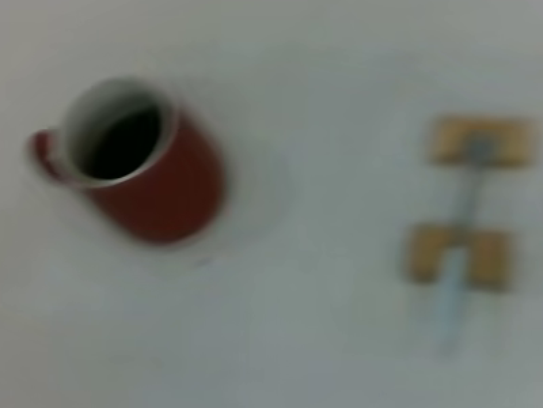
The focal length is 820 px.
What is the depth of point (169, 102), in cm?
50.4
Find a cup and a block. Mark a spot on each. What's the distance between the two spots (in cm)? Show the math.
Cup: pixel (125, 146), depth ~ 54.8 cm
Block: pixel (515, 132), depth ~ 53.1 cm
Offset across the image ~ 25.3 cm
Depth offset = 54.8 - 53.1 = 1.7 cm
Distance = sqrt(offset across the image**2 + depth offset**2) = sqrt(25.3**2 + 1.7**2) = 25.4 cm
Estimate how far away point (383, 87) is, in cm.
57.4
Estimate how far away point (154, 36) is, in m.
0.64
